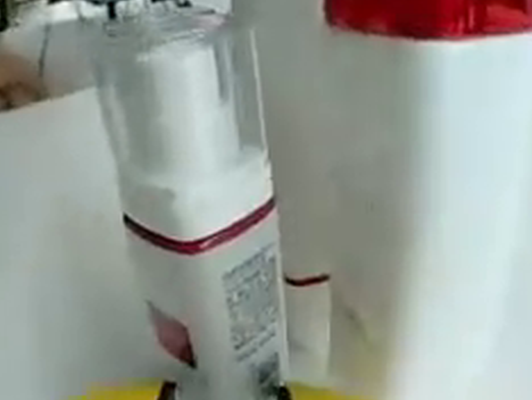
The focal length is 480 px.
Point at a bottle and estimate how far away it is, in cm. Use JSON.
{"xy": [178, 71], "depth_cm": 9.1}
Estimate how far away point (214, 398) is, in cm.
11.8
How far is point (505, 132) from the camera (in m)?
0.073
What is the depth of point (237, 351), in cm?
11.3
